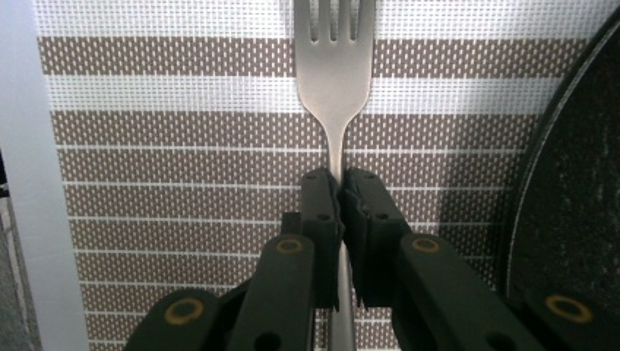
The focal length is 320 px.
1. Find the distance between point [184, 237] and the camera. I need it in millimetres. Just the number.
116
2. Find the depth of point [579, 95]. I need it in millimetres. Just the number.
81
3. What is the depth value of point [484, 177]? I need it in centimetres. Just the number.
10.9
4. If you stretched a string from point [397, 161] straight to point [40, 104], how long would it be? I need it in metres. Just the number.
0.121
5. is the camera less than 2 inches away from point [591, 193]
no
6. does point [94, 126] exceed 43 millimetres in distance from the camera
yes
